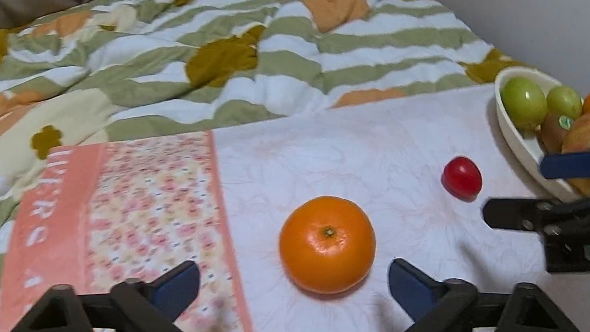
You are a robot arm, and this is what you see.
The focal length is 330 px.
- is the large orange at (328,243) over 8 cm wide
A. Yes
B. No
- B
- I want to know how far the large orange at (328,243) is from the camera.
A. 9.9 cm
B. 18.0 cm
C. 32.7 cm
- B
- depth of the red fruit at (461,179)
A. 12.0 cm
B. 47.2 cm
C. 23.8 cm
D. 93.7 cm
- C
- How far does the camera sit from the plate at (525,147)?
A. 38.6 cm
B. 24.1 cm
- B
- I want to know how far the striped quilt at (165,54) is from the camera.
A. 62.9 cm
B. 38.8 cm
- A
